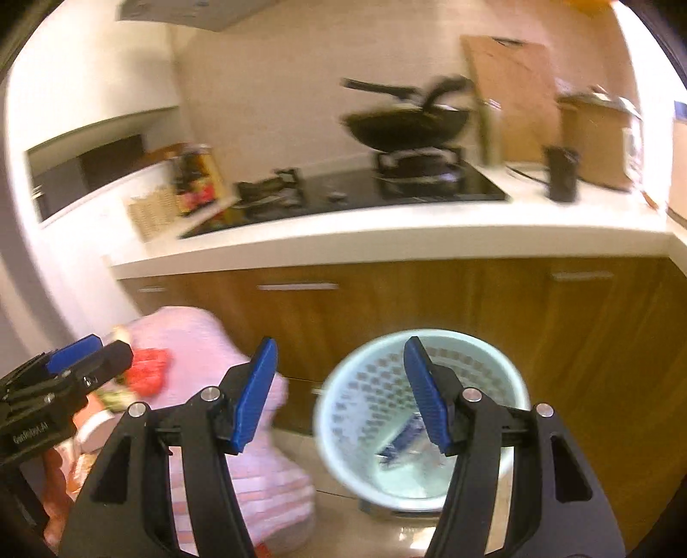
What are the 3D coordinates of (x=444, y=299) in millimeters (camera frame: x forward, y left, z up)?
(397, -161, -32)

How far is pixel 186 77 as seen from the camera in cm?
74.7

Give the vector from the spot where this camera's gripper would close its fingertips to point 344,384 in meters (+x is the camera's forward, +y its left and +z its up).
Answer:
(0.225, -0.002, -0.112)

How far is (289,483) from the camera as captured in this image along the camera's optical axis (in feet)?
0.915

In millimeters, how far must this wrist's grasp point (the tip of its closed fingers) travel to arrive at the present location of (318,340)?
408

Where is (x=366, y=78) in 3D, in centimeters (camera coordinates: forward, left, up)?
(67.3, -7.7, 65.1)

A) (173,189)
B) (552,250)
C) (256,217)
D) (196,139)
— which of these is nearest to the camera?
(552,250)

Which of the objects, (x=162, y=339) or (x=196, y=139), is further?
(x=196, y=139)

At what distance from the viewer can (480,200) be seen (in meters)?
0.362

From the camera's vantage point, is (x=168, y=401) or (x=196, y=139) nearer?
(x=168, y=401)

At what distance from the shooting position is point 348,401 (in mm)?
365

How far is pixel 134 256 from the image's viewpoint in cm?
59.7

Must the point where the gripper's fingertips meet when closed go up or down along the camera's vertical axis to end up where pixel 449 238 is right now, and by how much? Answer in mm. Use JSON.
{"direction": "up", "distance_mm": 90}

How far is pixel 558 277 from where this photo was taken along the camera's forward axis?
0.306m

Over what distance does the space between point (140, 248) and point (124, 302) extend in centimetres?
19.8

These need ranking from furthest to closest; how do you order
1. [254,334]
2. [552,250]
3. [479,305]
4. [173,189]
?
[173,189] > [254,334] > [479,305] > [552,250]

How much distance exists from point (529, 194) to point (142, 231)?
106.6cm

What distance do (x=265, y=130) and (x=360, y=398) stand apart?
0.933 metres

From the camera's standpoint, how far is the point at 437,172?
1.678ft

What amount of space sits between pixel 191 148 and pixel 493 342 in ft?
3.828

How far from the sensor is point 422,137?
1.443 ft

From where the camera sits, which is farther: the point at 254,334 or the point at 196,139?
the point at 196,139

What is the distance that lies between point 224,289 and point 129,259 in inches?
15.41

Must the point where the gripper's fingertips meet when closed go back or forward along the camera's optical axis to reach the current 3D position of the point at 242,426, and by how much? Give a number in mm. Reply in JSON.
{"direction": "back", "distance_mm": 61}

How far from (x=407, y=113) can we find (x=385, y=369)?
1.452 ft

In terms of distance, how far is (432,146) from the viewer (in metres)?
0.474

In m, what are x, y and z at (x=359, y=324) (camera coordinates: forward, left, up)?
(0.470, -0.031, -0.082)
